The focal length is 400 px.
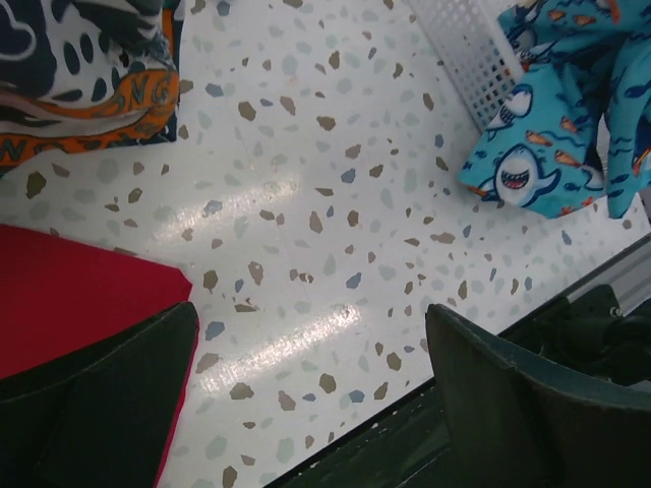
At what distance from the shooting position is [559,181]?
0.343 metres

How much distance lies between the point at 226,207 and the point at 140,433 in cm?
26.0

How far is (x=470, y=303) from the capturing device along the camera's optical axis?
16.88 inches

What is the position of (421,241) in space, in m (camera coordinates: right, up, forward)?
(0.094, 0.006, 0.415)

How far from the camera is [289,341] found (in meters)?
0.352

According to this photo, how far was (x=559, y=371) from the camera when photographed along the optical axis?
0.084 meters

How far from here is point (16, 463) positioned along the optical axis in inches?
2.46

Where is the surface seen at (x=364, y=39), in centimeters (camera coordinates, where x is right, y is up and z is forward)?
(3.5, 22.1, 41.7)

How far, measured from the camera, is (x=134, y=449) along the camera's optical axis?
9.9cm

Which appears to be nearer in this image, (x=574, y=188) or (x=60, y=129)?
(x=60, y=129)

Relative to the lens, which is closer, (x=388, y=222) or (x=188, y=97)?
(x=188, y=97)

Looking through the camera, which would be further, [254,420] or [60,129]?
[254,420]

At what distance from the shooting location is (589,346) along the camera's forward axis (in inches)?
15.94

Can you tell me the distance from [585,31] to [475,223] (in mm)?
199

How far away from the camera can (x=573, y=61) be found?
34.3 cm

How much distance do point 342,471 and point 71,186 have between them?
0.329 metres

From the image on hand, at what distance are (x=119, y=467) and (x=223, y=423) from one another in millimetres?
253
